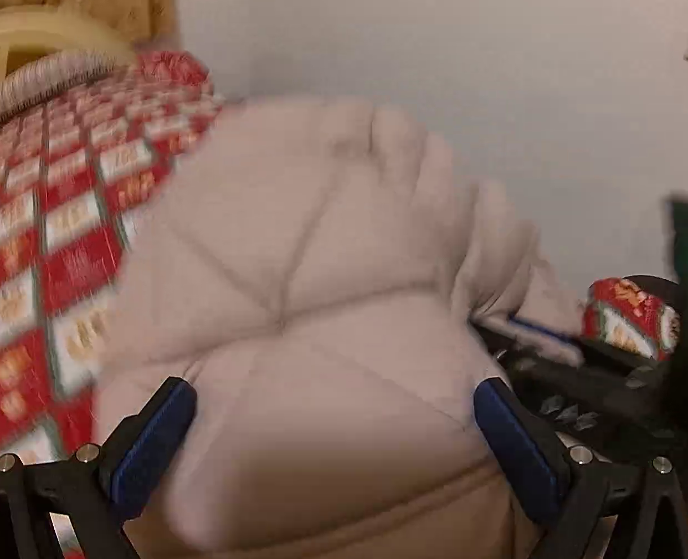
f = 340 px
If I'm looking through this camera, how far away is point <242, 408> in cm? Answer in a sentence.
Seen from the camera, point <242, 408> lies at a depth of 9.3 cm.
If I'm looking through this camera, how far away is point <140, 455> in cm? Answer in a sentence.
Seen from the camera, point <140, 455> lies at a depth of 6.3 cm.
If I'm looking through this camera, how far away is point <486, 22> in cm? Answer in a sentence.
Seen from the camera, point <486, 22> lies at a depth of 69.2 cm.
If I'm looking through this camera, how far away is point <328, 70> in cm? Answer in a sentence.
Seen from the camera, point <328, 70> lies at a depth of 120.2 cm.
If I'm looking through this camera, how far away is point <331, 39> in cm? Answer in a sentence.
Seen from the camera, point <331, 39> lies at a depth of 110.1 cm.
